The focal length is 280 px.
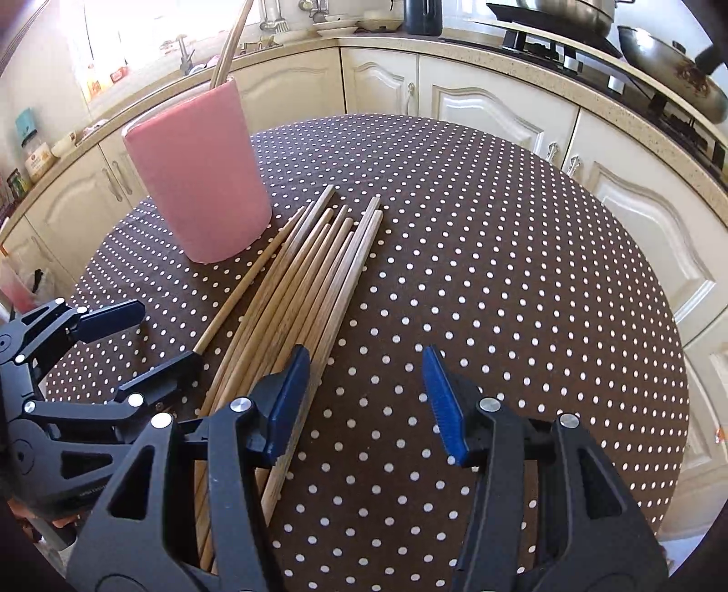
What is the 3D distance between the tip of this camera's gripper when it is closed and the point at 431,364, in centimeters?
3.6

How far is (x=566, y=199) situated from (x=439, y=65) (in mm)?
489

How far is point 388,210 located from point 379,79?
718mm

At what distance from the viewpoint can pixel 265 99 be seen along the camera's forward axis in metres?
0.72

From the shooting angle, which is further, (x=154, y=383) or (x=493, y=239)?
(x=493, y=239)

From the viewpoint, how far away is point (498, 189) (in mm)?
196

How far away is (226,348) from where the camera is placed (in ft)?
0.42

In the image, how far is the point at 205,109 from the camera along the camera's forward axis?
0.11 meters

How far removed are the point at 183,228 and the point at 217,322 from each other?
0.07m

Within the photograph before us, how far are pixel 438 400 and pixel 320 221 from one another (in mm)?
131

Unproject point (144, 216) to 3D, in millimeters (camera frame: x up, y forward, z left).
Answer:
(66, 216, 227)

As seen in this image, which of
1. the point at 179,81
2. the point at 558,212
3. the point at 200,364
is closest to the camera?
the point at 200,364

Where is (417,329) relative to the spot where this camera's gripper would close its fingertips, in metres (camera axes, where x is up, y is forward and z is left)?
(0.014, 0.001, -0.024)

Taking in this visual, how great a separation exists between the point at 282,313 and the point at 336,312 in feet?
0.09

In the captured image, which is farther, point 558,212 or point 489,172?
point 489,172

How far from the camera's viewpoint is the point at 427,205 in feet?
0.61

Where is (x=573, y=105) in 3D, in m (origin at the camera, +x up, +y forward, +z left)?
(0.279, 0.284, -0.331)

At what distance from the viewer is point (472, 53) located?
37.9cm

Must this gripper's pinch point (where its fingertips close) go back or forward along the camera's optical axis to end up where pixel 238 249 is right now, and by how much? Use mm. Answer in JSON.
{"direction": "forward", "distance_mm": 41}

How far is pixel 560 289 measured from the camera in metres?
0.14

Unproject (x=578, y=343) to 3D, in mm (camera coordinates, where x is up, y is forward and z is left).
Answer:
(-33, 115, -114)

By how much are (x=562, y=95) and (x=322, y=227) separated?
449 mm

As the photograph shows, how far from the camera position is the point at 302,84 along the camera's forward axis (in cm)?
74.1

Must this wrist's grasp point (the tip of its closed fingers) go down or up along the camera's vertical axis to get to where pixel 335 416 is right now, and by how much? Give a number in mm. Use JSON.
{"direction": "down", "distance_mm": 20}

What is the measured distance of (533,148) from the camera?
408 mm

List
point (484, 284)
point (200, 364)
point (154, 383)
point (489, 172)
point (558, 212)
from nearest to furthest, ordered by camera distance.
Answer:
point (154, 383), point (200, 364), point (484, 284), point (558, 212), point (489, 172)

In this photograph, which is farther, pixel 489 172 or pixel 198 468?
pixel 489 172
